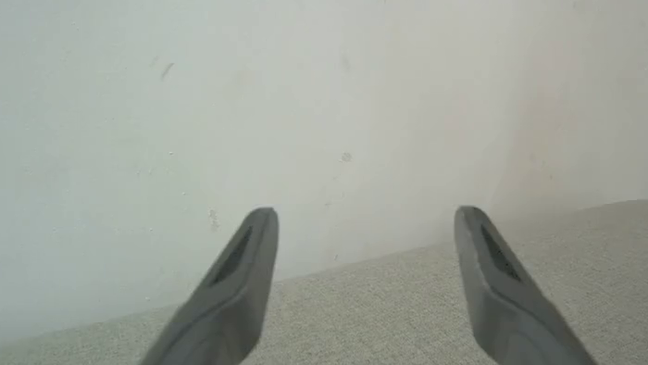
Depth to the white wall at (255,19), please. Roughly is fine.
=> The camera is 36 cm from the white wall at (255,19).
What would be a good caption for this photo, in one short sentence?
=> Two gripper fingers reach over a bare, textured surface toward a scuffed, pale wall.
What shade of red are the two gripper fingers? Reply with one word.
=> Grey
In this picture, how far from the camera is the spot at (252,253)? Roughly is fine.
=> 9 cm from the camera.
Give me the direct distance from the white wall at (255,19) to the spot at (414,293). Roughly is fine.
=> Best guess: 24 cm.
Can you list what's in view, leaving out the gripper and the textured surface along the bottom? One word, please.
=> Wall
